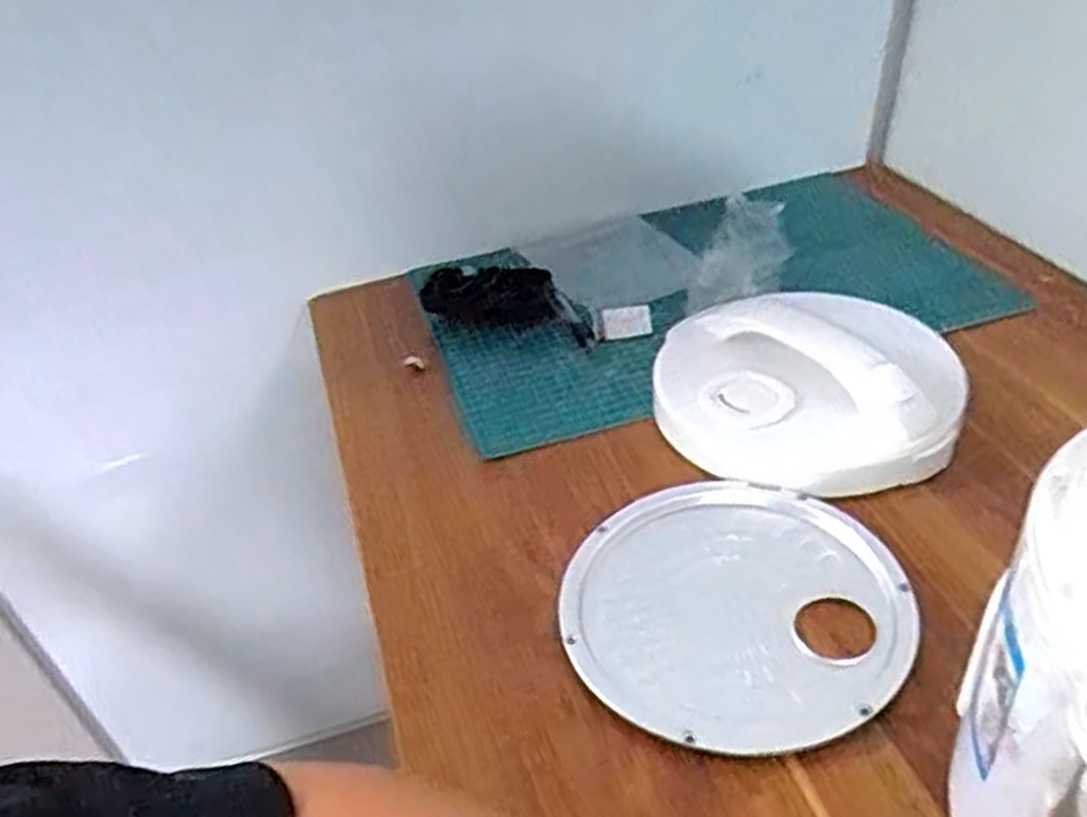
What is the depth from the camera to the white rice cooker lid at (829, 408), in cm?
62.1
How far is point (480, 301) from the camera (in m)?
0.77
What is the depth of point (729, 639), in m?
0.49
